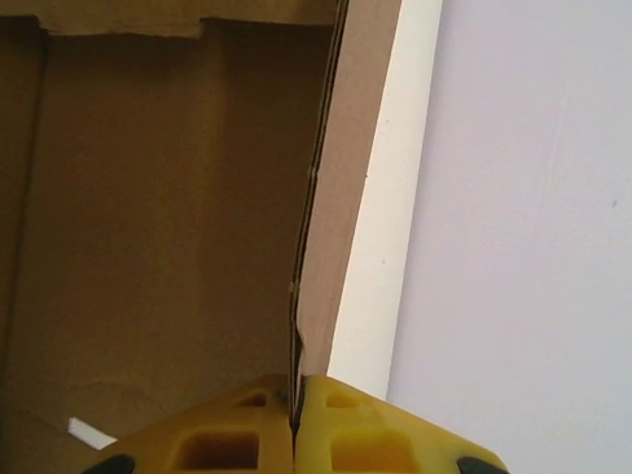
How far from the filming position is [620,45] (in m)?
0.412

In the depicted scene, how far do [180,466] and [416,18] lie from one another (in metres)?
0.418

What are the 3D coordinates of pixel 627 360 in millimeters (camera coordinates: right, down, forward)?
(283, 112, 474)

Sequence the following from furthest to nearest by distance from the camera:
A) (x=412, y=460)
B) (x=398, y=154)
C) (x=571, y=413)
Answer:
1. (x=571, y=413)
2. (x=398, y=154)
3. (x=412, y=460)

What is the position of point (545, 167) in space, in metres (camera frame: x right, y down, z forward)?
(0.208, -0.063, 0.463)

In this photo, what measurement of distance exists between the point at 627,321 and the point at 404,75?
0.297 m

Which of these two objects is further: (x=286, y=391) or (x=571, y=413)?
(x=571, y=413)

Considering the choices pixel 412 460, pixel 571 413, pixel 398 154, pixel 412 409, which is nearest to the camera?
pixel 412 460

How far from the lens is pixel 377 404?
8.0 cm

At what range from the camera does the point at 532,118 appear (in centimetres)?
45.7

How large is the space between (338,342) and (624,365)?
10.70 inches

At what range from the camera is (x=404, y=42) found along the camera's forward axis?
402 millimetres

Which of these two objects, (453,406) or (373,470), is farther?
(453,406)

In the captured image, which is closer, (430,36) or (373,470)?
(373,470)

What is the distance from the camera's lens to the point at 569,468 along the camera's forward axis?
53.0 cm

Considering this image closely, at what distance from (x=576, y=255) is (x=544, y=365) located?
0.118 m

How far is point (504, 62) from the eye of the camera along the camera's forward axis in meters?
0.456

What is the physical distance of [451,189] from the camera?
1.671ft

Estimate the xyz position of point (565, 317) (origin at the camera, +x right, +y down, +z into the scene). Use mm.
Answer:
(235, 76, 490)

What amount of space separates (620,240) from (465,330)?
17.2cm

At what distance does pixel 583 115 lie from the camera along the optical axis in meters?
0.438

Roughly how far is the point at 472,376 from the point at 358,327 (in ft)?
0.565

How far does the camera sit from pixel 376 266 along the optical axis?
467 mm
